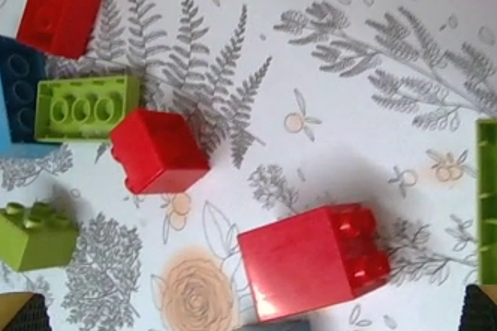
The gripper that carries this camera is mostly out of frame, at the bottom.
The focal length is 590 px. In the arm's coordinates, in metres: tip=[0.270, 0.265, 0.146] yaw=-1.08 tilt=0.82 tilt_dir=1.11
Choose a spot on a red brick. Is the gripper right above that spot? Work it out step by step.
Red brick: pixel (312, 259)
Going straight down, the gripper lands at: (452, 257)
Error right in the image: about -0.038 m
Error up in the image: about 0.001 m
Image right, in the arm's axes = (cos(yaw), sin(yaw)) = (cos(-1.08), sin(-1.08)) = (0.471, -0.882)
Image up, in the arm's axes = (-sin(yaw), cos(yaw)) = (0.882, 0.471)
Move = error right * image right + error up * image up = -0.038 * (0.471, -0.882) + 0.001 * (0.882, 0.471) = (-0.017, 0.034) m
Goal = tip + move = (0.270, 0.265) + (-0.017, 0.034) = (0.253, 0.299) m
Distance to move = sqrt((-0.017)^2 + 0.034^2) = 0.038 m
Lined up (within 0.02 m)? 0.038 >= 0.02, so no
